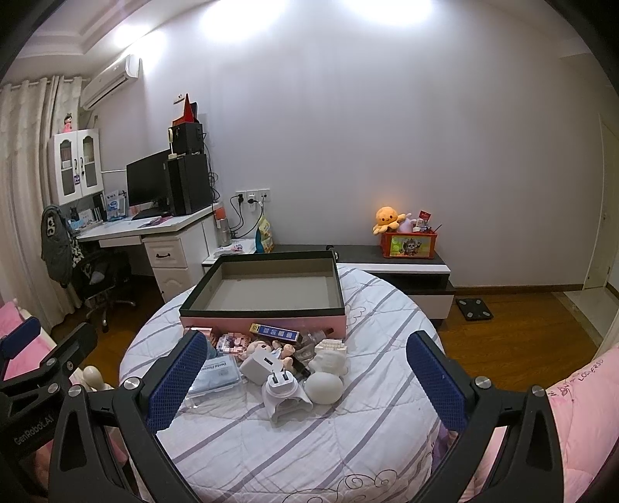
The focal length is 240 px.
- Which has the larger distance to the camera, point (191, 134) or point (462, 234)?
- Point (462, 234).
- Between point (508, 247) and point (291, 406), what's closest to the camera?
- Point (291, 406).
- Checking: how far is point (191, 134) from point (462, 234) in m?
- 1.93 m.
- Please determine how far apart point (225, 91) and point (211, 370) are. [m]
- 1.70 m.
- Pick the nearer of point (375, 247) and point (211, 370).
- Point (211, 370).
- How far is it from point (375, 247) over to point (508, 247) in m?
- 1.16 m.
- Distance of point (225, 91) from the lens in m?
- 1.25 m.
